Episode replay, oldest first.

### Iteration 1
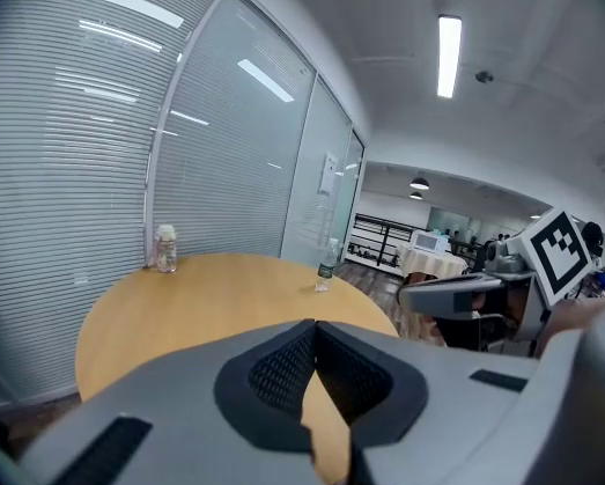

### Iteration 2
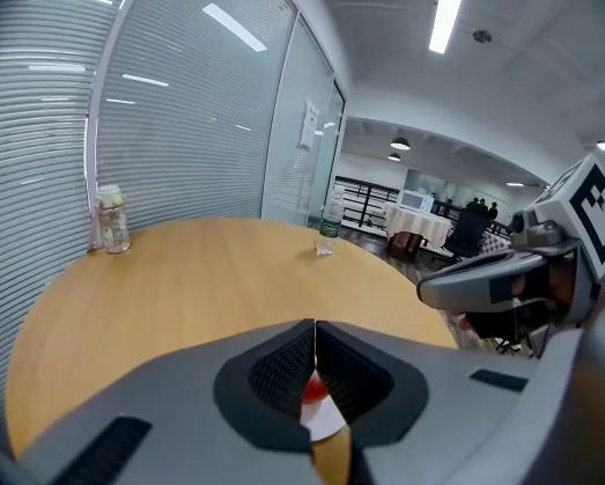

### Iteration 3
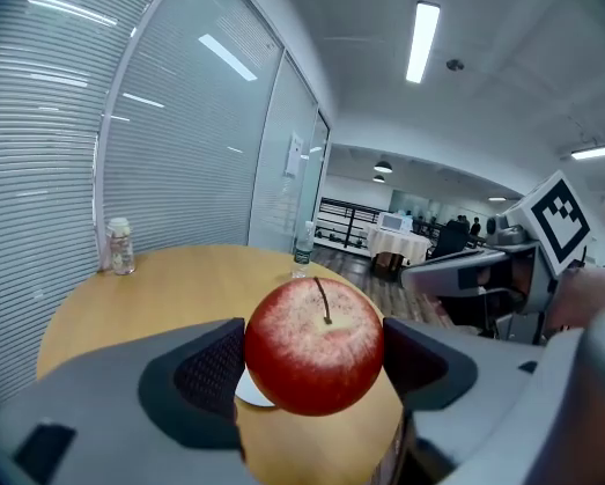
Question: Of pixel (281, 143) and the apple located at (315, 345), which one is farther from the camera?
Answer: pixel (281, 143)

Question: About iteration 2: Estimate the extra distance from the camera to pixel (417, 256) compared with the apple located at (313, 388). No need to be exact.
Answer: 248 cm

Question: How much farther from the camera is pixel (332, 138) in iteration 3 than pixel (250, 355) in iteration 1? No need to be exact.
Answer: 304 cm

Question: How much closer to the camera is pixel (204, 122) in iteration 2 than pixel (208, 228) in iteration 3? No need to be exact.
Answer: 38 cm

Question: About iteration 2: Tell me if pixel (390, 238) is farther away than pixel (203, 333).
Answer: yes

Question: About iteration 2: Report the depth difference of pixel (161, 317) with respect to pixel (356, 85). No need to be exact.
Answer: -220 cm

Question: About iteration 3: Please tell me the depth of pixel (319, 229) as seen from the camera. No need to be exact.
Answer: 407 cm

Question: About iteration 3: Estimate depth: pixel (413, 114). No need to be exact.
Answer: 249 cm

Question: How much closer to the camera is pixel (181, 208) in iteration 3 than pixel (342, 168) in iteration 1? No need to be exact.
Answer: 149 cm

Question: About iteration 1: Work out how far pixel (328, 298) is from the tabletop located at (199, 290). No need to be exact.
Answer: 48 cm

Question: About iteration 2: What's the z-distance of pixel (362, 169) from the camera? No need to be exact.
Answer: 429 cm

